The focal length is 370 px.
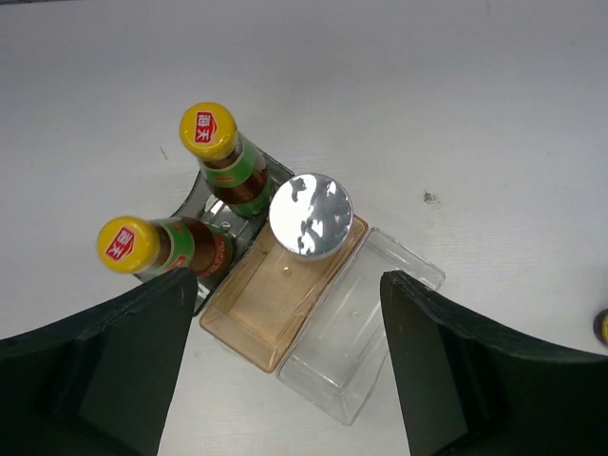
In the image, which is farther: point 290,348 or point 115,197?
point 115,197

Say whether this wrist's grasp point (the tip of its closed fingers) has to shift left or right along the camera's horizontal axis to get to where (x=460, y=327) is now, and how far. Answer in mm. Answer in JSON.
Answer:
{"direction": "right", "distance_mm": 42}

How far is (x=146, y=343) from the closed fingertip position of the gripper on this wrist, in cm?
6.0

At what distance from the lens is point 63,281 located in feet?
1.30

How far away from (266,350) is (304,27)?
1.164ft

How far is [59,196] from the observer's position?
1.330 ft

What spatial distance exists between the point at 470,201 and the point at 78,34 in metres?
0.48

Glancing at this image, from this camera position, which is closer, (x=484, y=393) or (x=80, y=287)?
(x=484, y=393)

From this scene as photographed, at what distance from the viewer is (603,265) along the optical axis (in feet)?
1.27

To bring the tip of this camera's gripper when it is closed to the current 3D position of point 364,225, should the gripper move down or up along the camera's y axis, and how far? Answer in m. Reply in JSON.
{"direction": "up", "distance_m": 0.024}

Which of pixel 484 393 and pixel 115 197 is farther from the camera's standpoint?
pixel 115 197

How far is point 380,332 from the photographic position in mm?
387

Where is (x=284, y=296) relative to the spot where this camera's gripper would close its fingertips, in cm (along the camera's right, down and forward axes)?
(-1.1, 4.9, 24.2)

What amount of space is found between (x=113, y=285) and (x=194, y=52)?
0.27 metres

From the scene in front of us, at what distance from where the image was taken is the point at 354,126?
0.41 meters

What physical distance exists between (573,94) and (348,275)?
1.049 ft

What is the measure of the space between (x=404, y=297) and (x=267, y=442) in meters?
0.33

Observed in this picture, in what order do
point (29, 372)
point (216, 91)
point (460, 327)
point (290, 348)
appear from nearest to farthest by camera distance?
point (29, 372)
point (460, 327)
point (290, 348)
point (216, 91)

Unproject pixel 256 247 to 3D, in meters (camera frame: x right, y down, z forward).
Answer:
(-0.046, 0.014, 0.393)

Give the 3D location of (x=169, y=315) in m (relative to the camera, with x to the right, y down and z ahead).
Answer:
(-0.043, 0.027, 0.122)

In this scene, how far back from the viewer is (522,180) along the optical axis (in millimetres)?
397

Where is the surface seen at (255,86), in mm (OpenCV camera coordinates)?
(-50, -164, 412)

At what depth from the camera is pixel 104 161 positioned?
1.337ft

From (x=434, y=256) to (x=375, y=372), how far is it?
0.446ft

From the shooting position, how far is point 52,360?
0.07 m

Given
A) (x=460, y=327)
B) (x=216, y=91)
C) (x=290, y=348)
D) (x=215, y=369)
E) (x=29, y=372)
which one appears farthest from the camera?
(x=216, y=91)

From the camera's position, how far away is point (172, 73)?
16.36 inches
